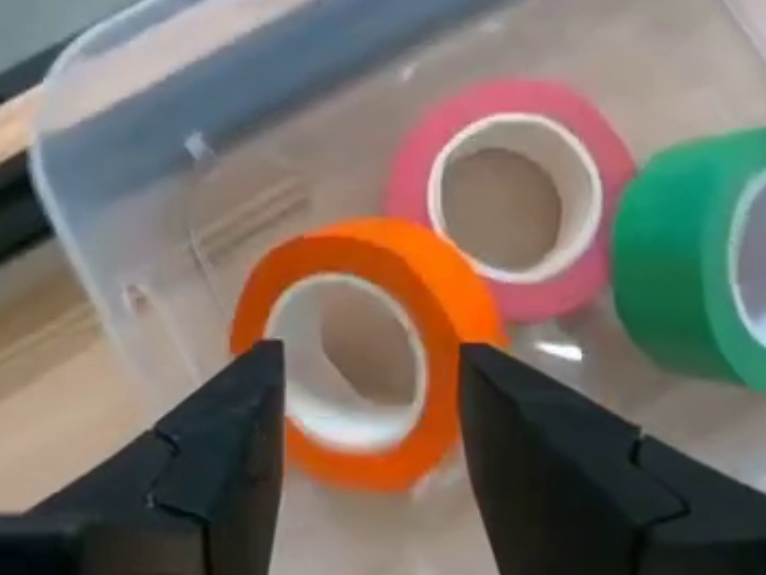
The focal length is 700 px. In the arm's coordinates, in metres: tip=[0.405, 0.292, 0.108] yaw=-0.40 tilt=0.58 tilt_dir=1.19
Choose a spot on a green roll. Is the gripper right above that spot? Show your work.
Green roll: pixel (741, 257)
Spot straight below the gripper: (355, 403)
Error right in the image ~ 0.088 m
Error up in the image ~ 0.032 m
Image right, in the arm's axes = (cos(yaw), sin(yaw)) = (cos(-0.40), sin(-0.40)) = (0.921, -0.389)
Image up, in the arm's axes = (-sin(yaw), cos(yaw)) = (0.389, 0.921)
Move = error right * image right + error up * image up = 0.088 * (0.921, -0.389) + 0.032 * (0.389, 0.921) = (0.093, -0.005) m
Goal = tip + move = (0.405, 0.292) + (0.093, -0.005) = (0.498, 0.287) m
Length of the move = sqrt(0.093**2 + (-0.005)**2) = 0.093 m
Lined up (within 0.02 m)? 0.093 >= 0.02, so no
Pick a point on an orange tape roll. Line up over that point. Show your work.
Orange tape roll: pixel (361, 335)
Spot straight below the gripper: (355, 403)
Error right in the image ~ 0.002 m
Error up in the image ~ 0.017 m
Image right, in the arm's axes = (cos(yaw), sin(yaw)) = (cos(-0.40), sin(-0.40)) = (0.921, -0.389)
Image up, in the arm's axes = (-sin(yaw), cos(yaw)) = (0.389, 0.921)
Move = error right * image right + error up * image up = 0.002 * (0.921, -0.389) + 0.017 * (0.389, 0.921) = (0.008, 0.015) m
Goal = tip + move = (0.405, 0.292) + (0.008, 0.015) = (0.413, 0.307) m
Length of the move = sqrt(0.008**2 + 0.015**2) = 0.017 m
Lined up before the move (within 0.02 m)? 0.017 < 0.02, so yes
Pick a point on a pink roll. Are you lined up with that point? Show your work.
Pink roll: pixel (508, 192)
Spot straight below the gripper: (355, 403)
Error right in the image ~ 0.042 m
Error up in the image ~ 0.056 m
Image right, in the arm's axes = (cos(yaw), sin(yaw)) = (cos(-0.40), sin(-0.40)) = (0.921, -0.389)
Image up, in the arm's axes = (-sin(yaw), cos(yaw)) = (0.389, 0.921)
Move = error right * image right + error up * image up = 0.042 * (0.921, -0.389) + 0.056 * (0.389, 0.921) = (0.060, 0.035) m
Goal = tip + move = (0.405, 0.292) + (0.060, 0.035) = (0.465, 0.327) m
Length of the move = sqrt(0.060**2 + 0.035**2) = 0.069 m
Lined up (within 0.02 m)? 0.069 >= 0.02, so no
